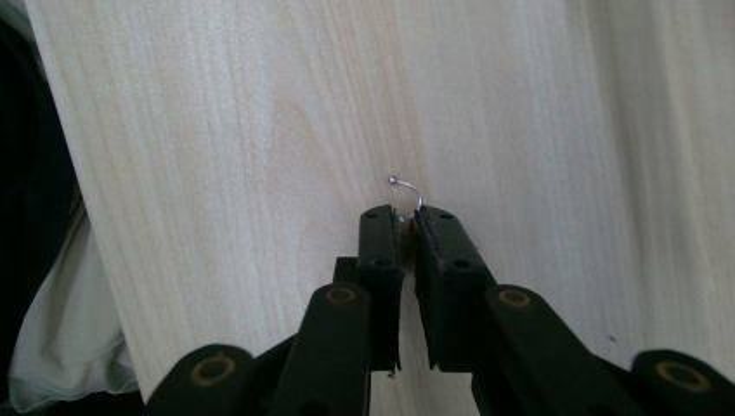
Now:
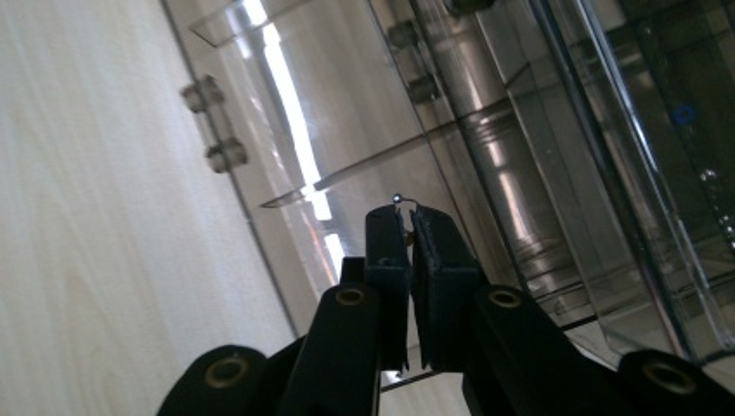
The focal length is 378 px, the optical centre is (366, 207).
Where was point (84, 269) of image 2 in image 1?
[305, 91]
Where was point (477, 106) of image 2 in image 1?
out of view
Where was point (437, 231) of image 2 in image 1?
on the gripper
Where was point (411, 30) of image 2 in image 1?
out of view
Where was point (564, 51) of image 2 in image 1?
moved
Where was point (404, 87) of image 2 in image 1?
out of view
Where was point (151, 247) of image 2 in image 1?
[428, 67]
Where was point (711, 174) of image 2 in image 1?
out of view
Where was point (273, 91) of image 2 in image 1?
out of view
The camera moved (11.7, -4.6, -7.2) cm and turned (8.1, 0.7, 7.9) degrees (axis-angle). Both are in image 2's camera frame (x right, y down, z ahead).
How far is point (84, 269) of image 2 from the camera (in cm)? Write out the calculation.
Match in image 1: (305, 91)
Lens distortion: small
Without the rotation = (305, 91) rotated by (-8.1, -0.7, -7.9) degrees = (291, 156)
Disparity in x = 291 - 84 = 207 px
Pixels from centre = 291 - 366 = -75 px
Depth = (focal length * move right - pixels from centre * move ahead) / disparity = (378 * 11.7 - (-75) * (-7.2)) / 207 = (4422.6 - 540) / 207 = 3882.6 / 207 = 18.8 cm
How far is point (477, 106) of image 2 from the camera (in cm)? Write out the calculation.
Match in image 1: out of view, so can't triangulate
Estimated depth ~ 17.9 cm
